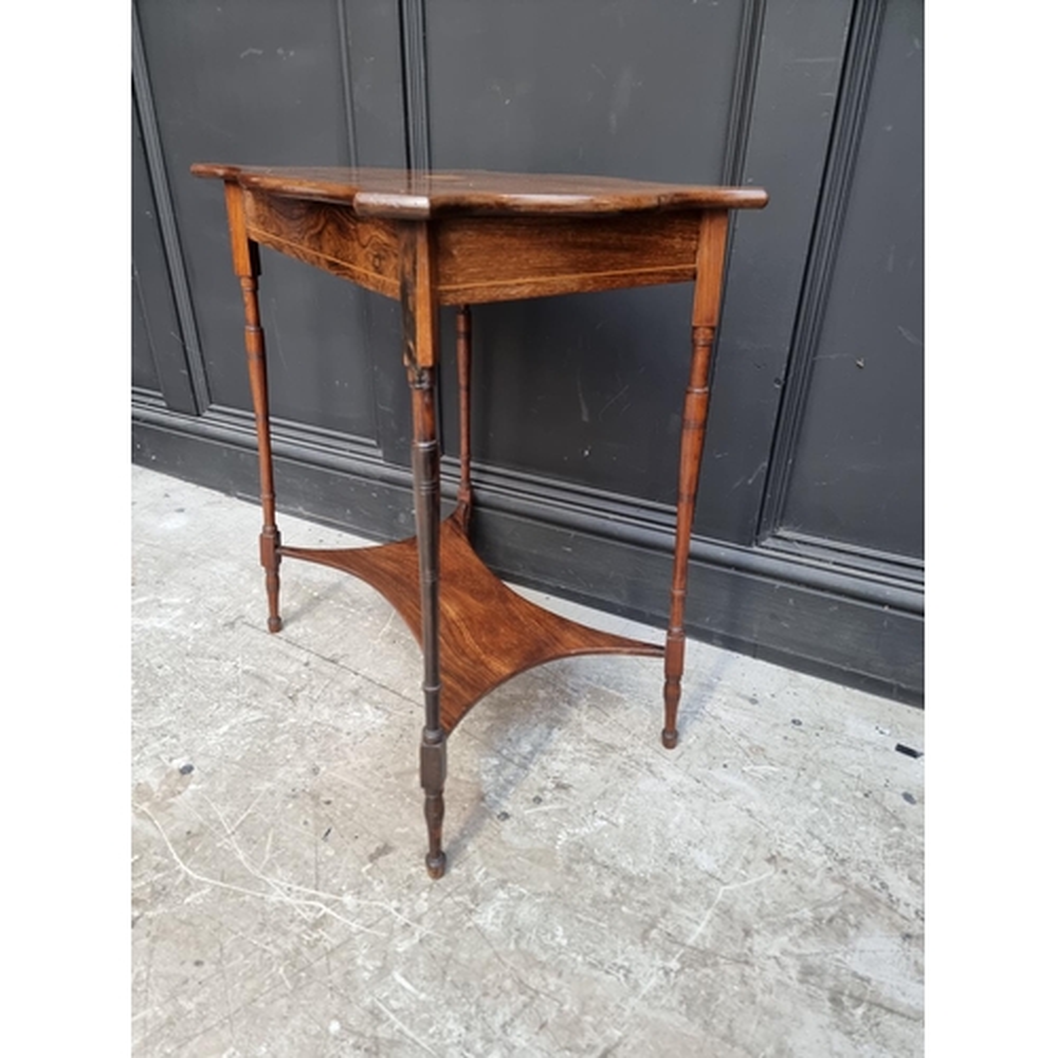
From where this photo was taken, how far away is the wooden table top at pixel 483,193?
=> It's about 93.8 cm away.
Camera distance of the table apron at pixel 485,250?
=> 99.4 cm or so.
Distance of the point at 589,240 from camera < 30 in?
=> nope
